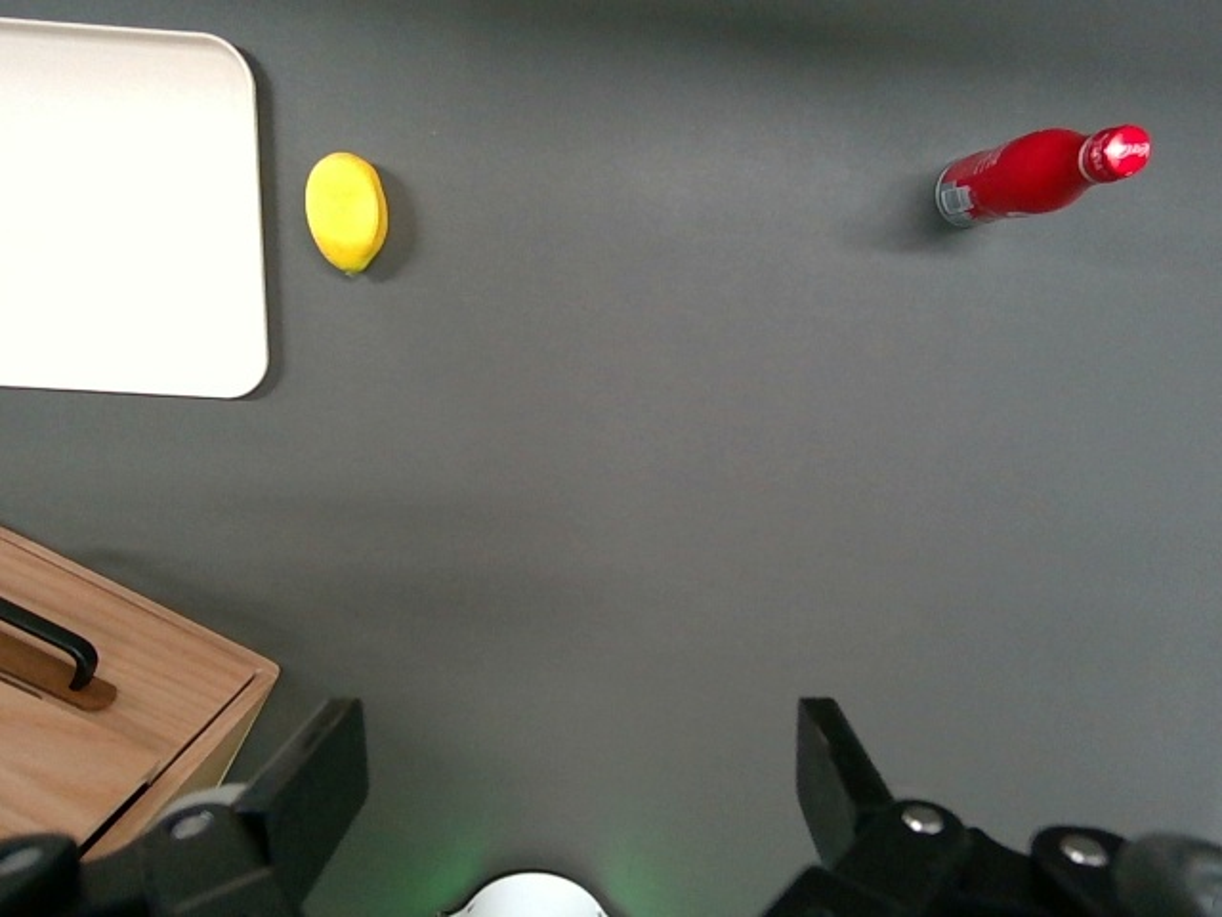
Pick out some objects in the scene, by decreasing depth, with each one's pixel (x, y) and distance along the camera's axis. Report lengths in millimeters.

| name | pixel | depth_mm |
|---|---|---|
| white tray | [132, 253] | 573 |
| wooden box | [186, 698] | 563 |
| yellow lemon | [346, 207] | 537 |
| red bottle | [1043, 170] | 450 |

